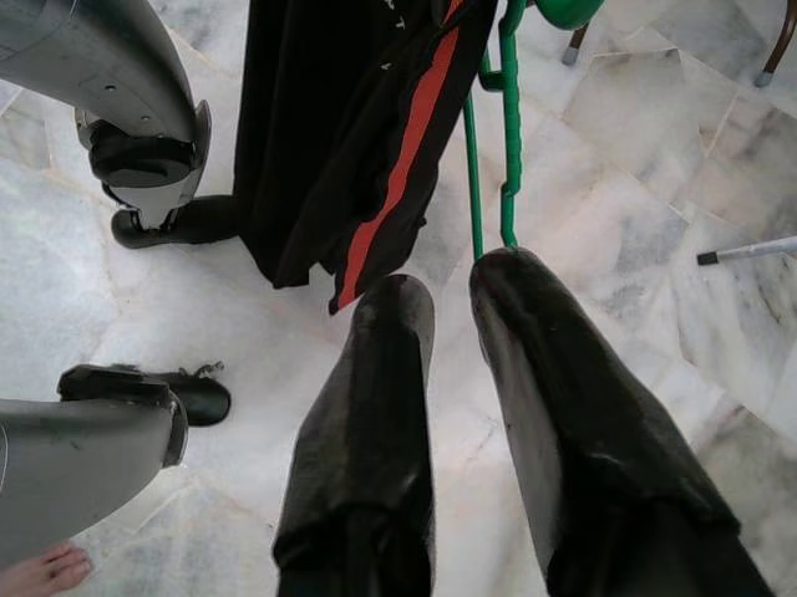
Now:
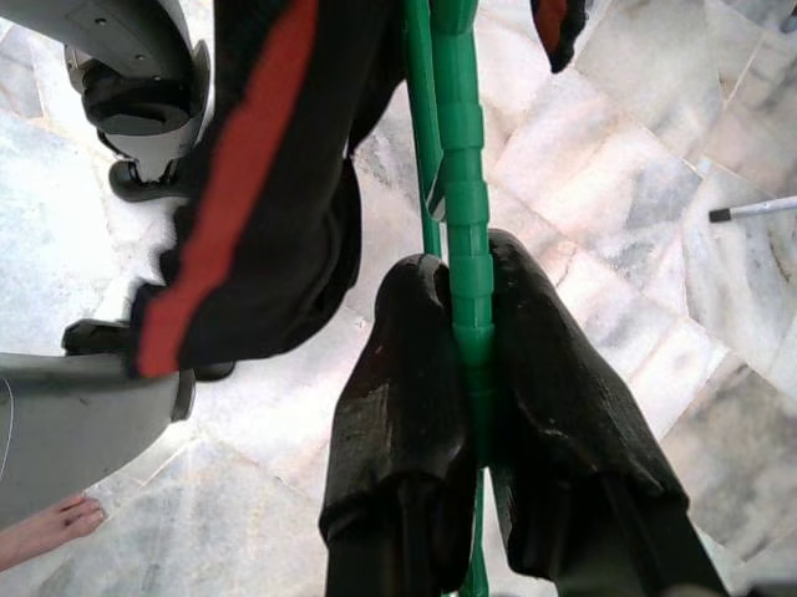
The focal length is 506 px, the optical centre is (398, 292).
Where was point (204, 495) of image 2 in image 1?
[195, 544]
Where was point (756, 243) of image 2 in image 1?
[745, 285]
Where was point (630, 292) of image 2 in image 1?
[623, 334]
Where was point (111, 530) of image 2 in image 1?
[97, 582]
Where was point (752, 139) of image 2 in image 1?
[735, 186]
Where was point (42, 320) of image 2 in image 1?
[39, 364]
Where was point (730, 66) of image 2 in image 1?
[708, 118]
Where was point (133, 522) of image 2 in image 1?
[121, 574]
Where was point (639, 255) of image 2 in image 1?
[630, 298]
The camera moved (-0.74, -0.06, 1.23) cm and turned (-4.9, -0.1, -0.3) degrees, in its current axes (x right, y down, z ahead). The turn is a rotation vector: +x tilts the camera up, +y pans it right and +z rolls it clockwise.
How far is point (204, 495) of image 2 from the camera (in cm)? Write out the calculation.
Same point in image 1: (195, 544)
Lens distortion: small
Corrected for the turn = (195, 544) rotated by (4.9, 0.1, 0.3) degrees = (202, 491)
Disparity in y = 491 − 495 = -4 px, too small to triangulate
Depth ≈ 70.9 cm
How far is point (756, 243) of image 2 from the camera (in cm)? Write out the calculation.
Same point in image 1: (745, 285)
Lens distortion: small
Corrected for the turn = (745, 285) rotated by (4.9, 0.1, 0.3) degrees = (748, 243)
Disparity in x = 748 − 756 = -8 px, too small to triangulate
Depth ≈ 98.6 cm
